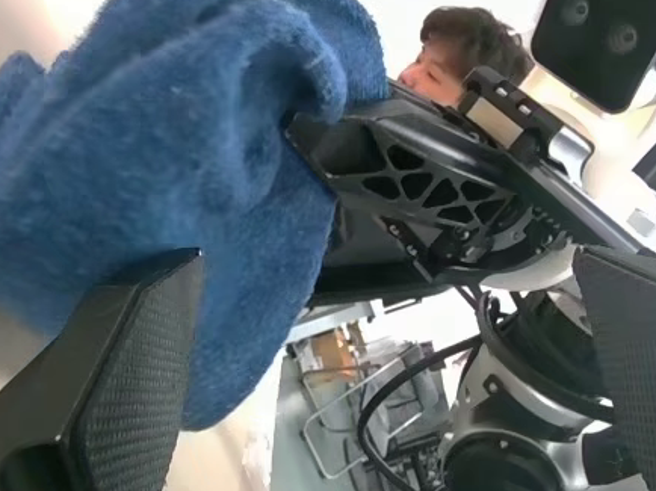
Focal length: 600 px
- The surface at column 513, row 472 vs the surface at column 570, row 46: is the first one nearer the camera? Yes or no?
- no
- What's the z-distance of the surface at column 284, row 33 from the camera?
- The surface at column 284, row 33 lies at roughly 9.3 cm from the camera.
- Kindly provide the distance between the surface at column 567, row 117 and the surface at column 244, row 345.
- The segment joining the surface at column 567, row 117 and the surface at column 244, row 345 has a length of 11.6 cm.
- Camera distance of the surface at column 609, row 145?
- The surface at column 609, row 145 appears at a camera distance of 17.2 cm.
